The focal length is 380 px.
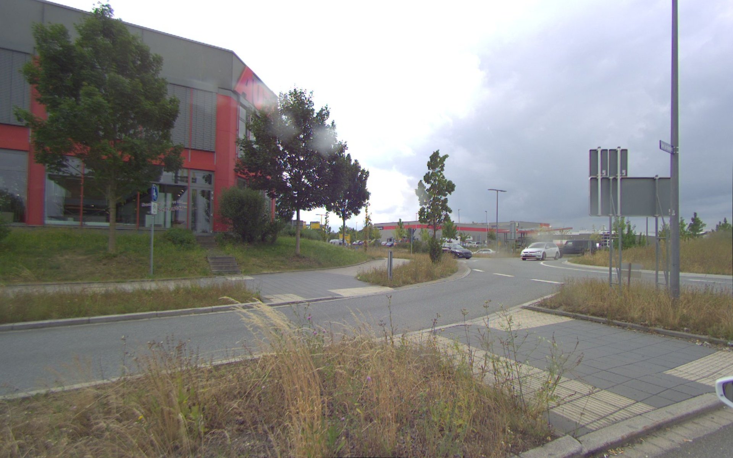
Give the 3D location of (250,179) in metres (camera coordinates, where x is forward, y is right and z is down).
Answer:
(16.84, -5.33, -2.23)

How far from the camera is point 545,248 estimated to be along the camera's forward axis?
30743 mm

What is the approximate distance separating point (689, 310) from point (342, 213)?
90.5 feet

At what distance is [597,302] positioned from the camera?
23.7 feet

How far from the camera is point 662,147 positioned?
7.10 meters

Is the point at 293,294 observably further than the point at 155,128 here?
No

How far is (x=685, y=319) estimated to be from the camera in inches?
239

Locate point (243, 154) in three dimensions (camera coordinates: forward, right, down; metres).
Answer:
(16.80, -5.64, -3.33)

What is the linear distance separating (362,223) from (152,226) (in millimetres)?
26259

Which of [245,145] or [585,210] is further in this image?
[245,145]

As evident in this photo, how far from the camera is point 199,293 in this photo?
945cm

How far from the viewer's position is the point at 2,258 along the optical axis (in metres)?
12.3

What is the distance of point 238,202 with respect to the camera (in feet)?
65.5

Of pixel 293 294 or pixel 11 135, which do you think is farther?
pixel 11 135

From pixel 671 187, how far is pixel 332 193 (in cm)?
1379

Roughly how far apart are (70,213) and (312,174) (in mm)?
14057

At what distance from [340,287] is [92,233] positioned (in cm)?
1267

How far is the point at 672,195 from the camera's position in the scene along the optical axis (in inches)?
286

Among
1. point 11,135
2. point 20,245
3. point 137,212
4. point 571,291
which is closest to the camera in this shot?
point 571,291

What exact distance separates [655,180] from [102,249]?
1821 cm

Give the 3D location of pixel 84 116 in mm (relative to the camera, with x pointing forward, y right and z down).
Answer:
(12259, -9292, -3602)

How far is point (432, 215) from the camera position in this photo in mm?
20676

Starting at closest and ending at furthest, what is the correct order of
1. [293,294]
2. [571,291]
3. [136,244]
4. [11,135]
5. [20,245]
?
[571,291]
[293,294]
[20,245]
[136,244]
[11,135]
